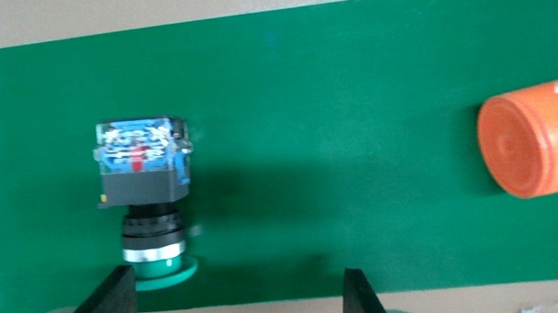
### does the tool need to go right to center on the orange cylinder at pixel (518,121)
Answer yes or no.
Yes

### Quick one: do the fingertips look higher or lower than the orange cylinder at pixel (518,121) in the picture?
Lower

